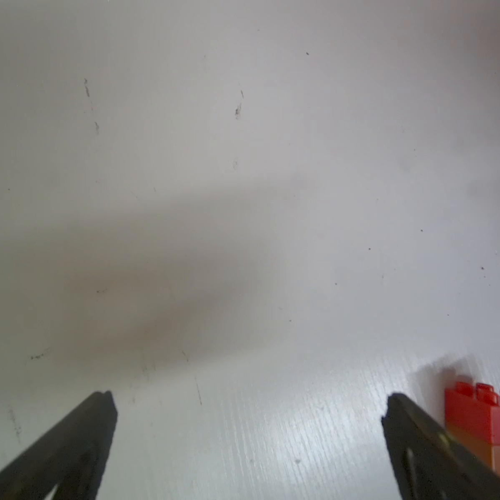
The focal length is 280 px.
Compute the lateral displacement of the red lego brick at pixel column 496, row 419 from the center of the fingertips.
=> Probably 14.2 centimetres right.
What is the forward (approach-axis) distance from the jaw tips to the red lego brick at pixel column 496, row 419?
=> 3.9 centimetres forward.
Along the hand's up/down axis, how far is the red lego brick at pixel column 496, row 419 from the gripper's pointing line?
=> Go 6.6 centimetres down.
